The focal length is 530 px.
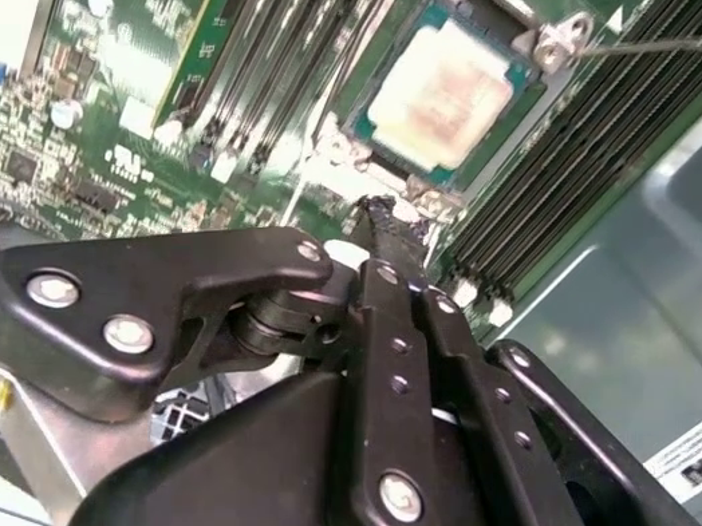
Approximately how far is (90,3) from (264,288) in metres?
0.15

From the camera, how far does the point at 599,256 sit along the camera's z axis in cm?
22.5

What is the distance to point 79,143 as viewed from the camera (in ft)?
0.70

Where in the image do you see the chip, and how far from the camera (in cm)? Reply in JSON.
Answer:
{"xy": [440, 90], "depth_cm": 19.6}

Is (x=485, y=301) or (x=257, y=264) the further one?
(x=485, y=301)

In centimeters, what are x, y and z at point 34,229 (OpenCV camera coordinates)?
(-14.2, -1.5, 23.5)

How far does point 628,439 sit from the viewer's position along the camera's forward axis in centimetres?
17.1

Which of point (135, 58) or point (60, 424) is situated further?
point (135, 58)

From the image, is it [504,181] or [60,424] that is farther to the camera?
[504,181]

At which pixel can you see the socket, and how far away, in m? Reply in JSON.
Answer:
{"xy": [340, 147], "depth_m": 0.209}

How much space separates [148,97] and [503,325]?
186 mm

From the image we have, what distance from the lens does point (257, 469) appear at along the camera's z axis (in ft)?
0.21

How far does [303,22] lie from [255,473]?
6.58 inches

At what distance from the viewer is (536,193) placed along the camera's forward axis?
0.728 ft

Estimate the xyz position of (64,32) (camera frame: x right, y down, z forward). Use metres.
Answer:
(-0.104, -0.084, 0.193)

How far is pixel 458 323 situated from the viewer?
0.12 m

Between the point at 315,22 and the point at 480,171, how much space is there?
0.09m

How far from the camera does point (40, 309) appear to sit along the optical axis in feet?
0.21

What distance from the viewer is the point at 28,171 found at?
0.22m
